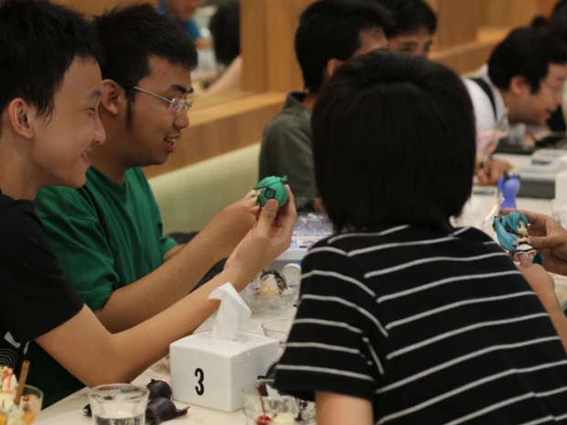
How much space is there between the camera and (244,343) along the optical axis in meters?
1.86

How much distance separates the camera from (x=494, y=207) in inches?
131

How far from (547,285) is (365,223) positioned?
64cm

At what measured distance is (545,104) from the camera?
16.3 feet

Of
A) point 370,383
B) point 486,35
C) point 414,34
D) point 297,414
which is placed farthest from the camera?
point 486,35

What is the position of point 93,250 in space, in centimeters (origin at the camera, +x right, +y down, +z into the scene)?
(-43, 9, 219)

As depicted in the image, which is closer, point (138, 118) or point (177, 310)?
point (177, 310)

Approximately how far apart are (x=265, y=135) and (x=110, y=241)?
1.21 metres

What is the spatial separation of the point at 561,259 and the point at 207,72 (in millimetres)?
5122

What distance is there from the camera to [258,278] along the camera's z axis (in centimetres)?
242

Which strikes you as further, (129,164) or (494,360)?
(129,164)

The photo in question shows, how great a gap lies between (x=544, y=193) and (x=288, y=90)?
150cm

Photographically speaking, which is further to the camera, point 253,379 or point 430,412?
point 253,379

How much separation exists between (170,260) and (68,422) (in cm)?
63

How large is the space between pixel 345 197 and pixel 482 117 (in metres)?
3.58

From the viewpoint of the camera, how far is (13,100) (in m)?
1.82

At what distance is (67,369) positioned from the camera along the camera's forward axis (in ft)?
5.94

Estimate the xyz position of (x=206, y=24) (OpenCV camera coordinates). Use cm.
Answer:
(-66, -161, 833)

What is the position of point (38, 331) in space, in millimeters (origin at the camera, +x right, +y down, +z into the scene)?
(-432, 210, 1713)

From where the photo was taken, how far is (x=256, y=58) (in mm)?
4770

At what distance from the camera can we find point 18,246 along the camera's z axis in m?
1.69

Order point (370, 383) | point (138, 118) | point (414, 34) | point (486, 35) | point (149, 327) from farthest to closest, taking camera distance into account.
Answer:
point (486, 35) → point (414, 34) → point (138, 118) → point (149, 327) → point (370, 383)

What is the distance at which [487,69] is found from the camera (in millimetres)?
5074
